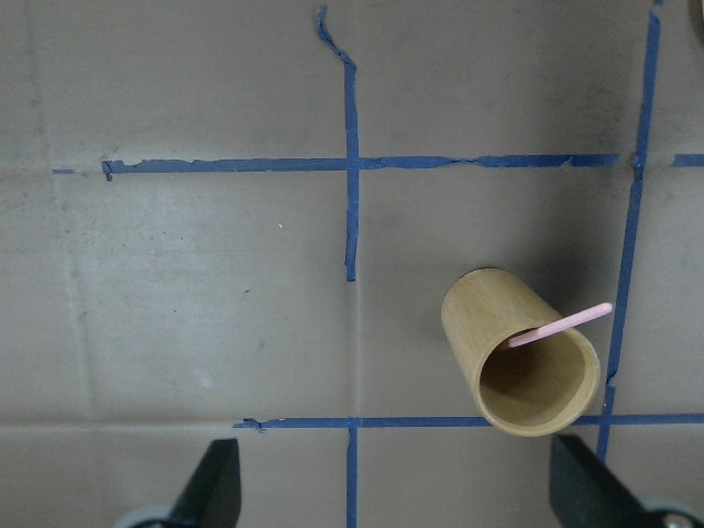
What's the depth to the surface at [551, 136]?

Roughly 41.6 cm.

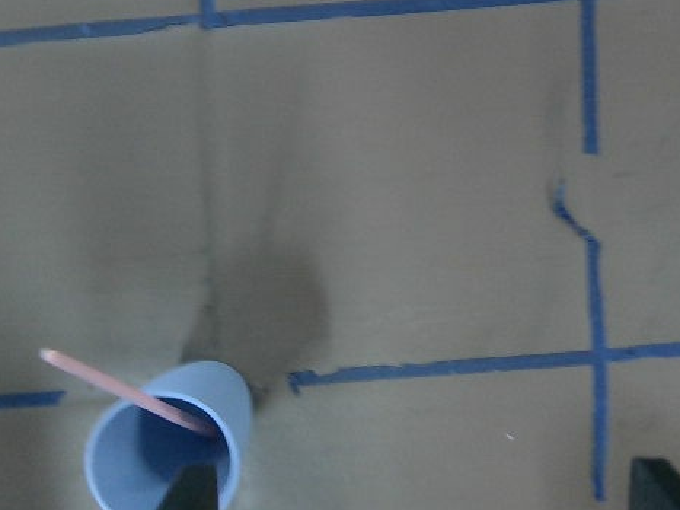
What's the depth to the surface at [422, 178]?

Roughly 43.6 cm.

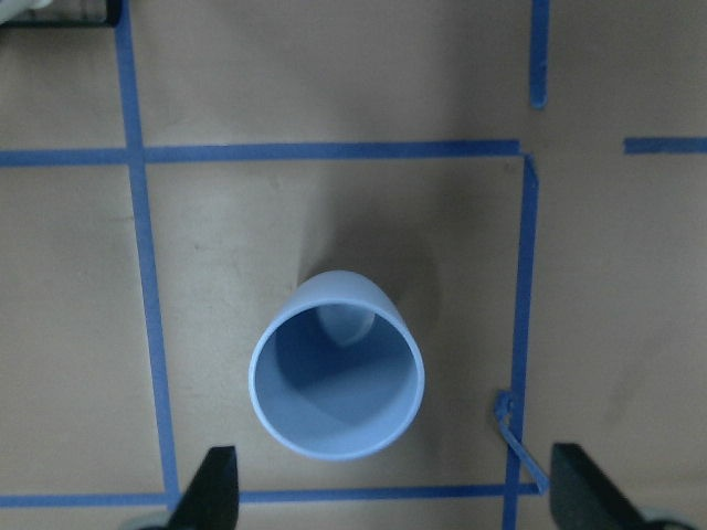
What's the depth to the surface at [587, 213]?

Roughly 32.1 cm.

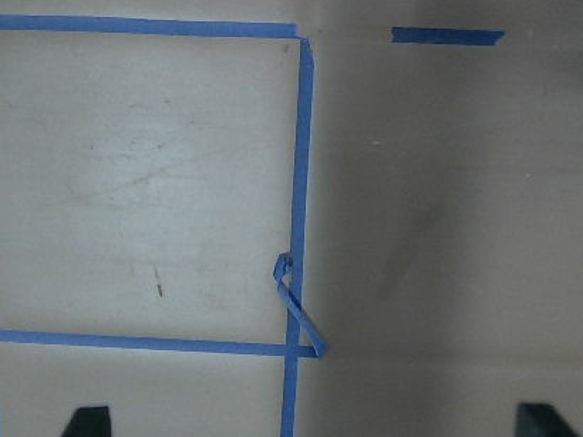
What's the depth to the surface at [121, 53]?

Roughly 44.3 cm.

